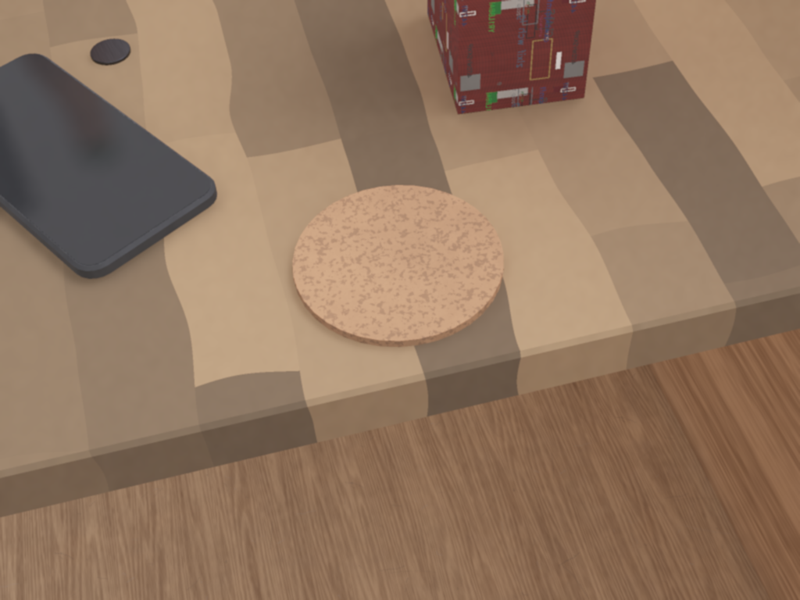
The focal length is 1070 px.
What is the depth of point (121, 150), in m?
0.506
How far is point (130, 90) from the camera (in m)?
0.549
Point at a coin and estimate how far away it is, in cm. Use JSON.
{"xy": [110, 51], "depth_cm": 56.7}
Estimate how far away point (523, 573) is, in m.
1.197
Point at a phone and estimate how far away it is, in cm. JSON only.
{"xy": [87, 171], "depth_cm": 49.8}
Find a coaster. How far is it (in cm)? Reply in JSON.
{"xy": [398, 266], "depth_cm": 45.8}
